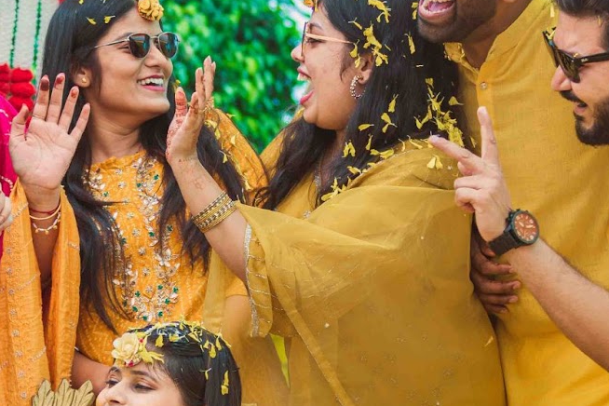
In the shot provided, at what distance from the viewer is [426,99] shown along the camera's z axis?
3.63m

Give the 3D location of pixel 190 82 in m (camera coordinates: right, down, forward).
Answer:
(-0.65, -0.69, 8.46)

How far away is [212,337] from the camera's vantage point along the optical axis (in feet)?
11.0

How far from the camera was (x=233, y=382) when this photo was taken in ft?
10.9

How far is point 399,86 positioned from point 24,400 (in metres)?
1.25

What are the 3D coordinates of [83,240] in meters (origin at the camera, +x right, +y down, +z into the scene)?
(-0.60, 0.10, 3.95)

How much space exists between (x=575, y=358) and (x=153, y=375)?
1.00 m

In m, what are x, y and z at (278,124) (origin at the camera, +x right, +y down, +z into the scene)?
(-0.17, -0.51, 9.75)

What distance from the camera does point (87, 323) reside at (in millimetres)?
3962

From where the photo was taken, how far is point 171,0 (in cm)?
927

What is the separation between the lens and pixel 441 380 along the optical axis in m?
3.45

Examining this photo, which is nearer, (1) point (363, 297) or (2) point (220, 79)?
(1) point (363, 297)

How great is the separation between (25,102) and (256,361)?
141 centimetres

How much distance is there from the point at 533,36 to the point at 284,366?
976 millimetres

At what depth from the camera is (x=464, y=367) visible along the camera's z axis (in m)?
3.49

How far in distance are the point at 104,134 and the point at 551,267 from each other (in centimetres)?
149

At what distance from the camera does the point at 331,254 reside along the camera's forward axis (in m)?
3.30

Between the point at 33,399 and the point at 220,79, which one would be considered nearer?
the point at 33,399

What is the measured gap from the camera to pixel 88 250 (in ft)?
12.9

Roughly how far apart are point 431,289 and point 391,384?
0.78 ft

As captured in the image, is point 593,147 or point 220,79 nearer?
point 593,147
